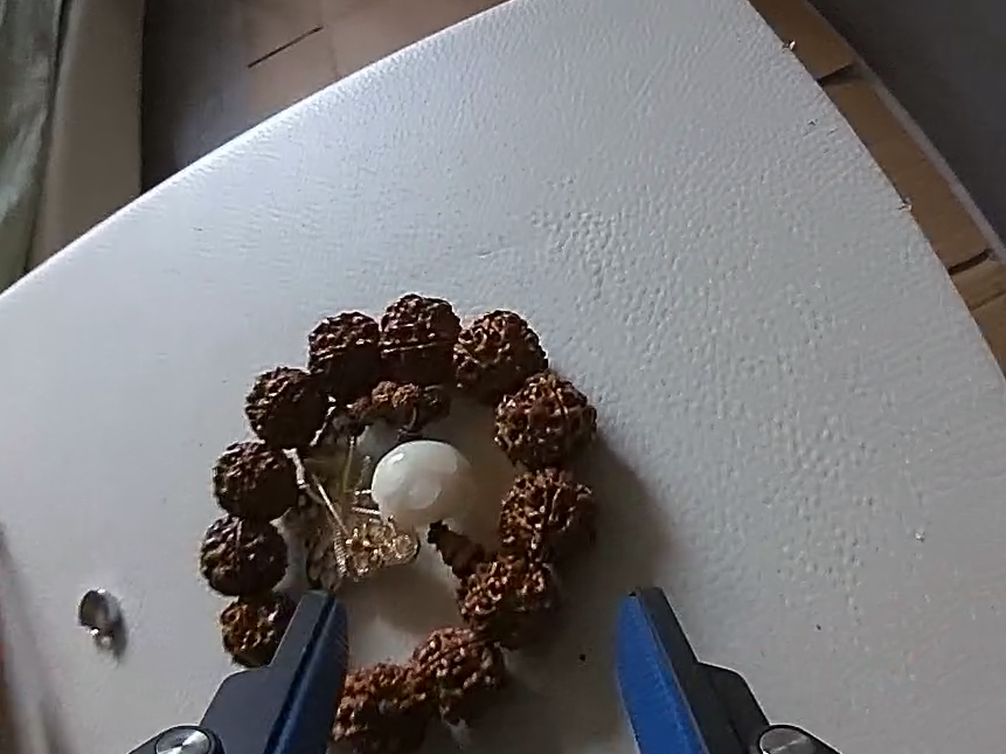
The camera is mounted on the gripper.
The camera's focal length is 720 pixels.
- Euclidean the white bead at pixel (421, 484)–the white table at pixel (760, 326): 7.6 centimeters.
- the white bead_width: 1.9 centimeters.
